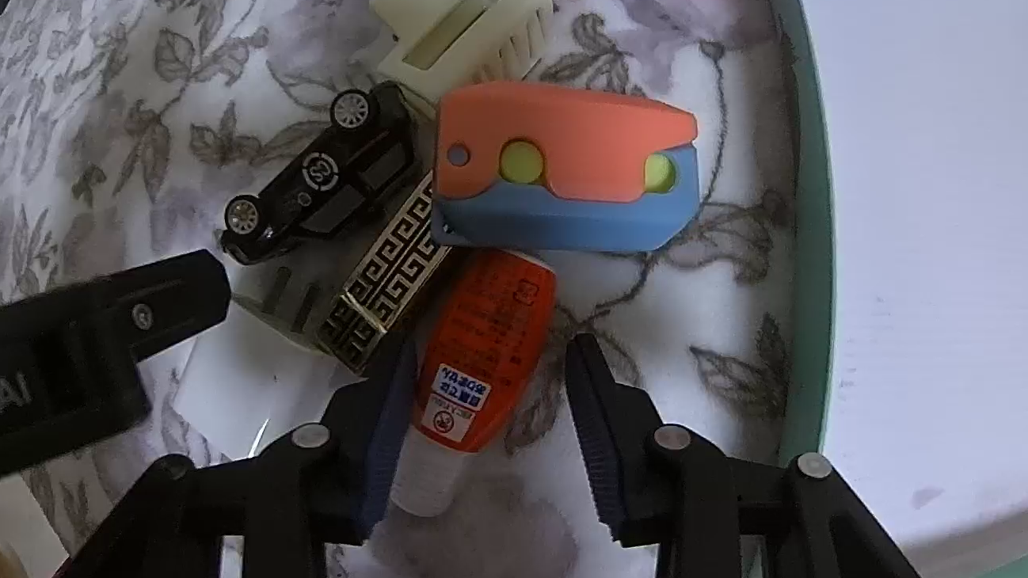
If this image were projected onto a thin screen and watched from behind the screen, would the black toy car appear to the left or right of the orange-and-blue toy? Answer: right
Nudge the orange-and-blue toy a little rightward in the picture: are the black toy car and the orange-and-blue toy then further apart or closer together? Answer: further apart
